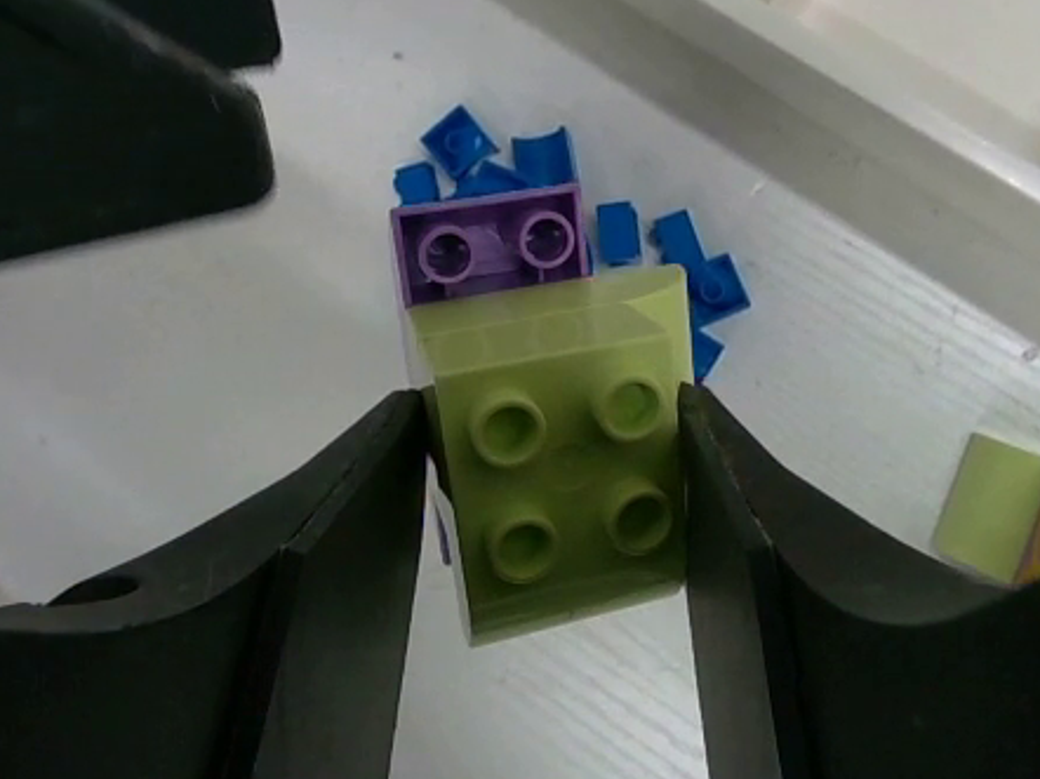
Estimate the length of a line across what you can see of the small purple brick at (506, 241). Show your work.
Real size ≈ 3.1 cm
Edge pixels: (396, 258), (582, 230)
Apparent size = √((582 − 396)² + (258 − 230)²) = 188 px
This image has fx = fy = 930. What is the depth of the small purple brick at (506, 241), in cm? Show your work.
Depth = focal length × real size / apparent size = 930 × 3.1 / 188 = 15.3 cm
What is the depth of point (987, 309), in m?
0.244
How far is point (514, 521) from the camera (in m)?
0.123
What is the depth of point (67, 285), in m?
0.291
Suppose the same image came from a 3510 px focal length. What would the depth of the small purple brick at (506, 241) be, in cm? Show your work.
Depth = focal length × real size / apparent size = 3510 × 3.1 / 188 = 57.9 cm
